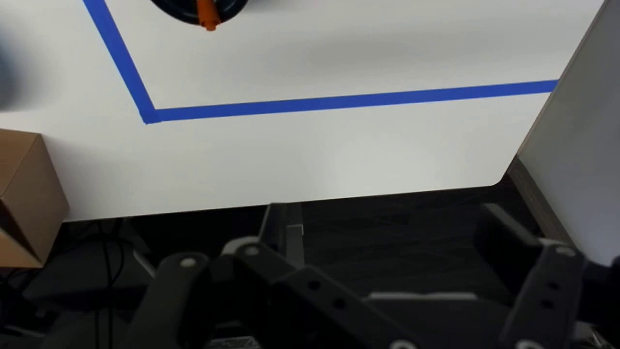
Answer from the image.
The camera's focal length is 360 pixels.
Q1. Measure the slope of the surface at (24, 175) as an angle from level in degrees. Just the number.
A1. 86

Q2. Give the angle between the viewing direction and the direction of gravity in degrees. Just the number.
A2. 51

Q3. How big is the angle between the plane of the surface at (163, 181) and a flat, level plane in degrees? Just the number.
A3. 0

